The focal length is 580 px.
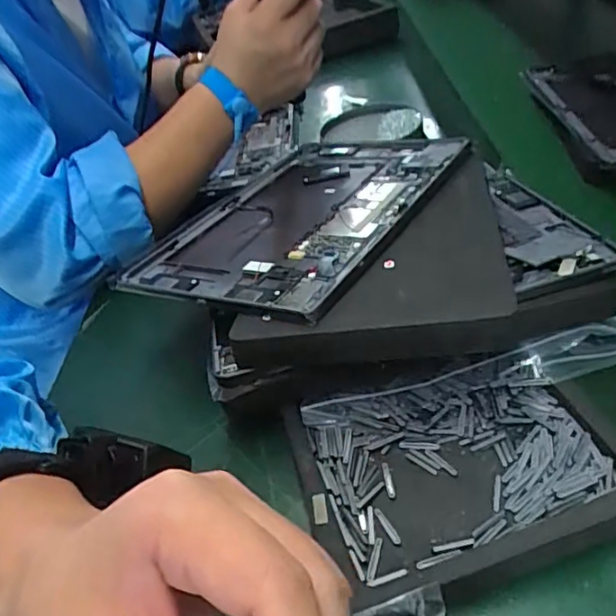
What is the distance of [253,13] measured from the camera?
1.636ft

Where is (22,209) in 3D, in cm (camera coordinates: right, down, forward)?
(-23.0, -7.9, 46.5)

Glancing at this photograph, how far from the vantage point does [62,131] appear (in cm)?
53.0

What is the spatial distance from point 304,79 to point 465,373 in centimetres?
35.3

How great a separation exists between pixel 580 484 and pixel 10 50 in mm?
534

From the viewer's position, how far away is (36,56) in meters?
0.532

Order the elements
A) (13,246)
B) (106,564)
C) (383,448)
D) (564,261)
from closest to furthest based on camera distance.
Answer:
(106,564) < (383,448) < (564,261) < (13,246)

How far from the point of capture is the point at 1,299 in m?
0.629

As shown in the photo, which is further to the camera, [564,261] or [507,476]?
[564,261]

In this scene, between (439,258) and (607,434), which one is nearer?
(607,434)

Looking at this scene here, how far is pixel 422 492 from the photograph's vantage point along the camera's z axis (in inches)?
11.63

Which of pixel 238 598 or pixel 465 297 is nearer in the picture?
pixel 238 598

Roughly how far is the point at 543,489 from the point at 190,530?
0.638 ft

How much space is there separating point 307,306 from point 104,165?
0.266m

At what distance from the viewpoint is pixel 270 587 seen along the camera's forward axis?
133mm

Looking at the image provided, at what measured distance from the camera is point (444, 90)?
67.0 cm

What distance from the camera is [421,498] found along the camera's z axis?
0.293 m

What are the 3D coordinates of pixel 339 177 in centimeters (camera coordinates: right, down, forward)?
(2.6, -10.7, 47.7)

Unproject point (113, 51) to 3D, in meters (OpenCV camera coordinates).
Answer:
(-0.231, -0.305, 0.690)

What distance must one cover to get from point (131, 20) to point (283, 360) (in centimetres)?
110.3

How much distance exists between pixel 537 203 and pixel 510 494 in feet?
0.764

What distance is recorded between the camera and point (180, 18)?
3.681 ft

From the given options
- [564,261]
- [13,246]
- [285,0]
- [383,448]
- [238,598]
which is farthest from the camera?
[285,0]
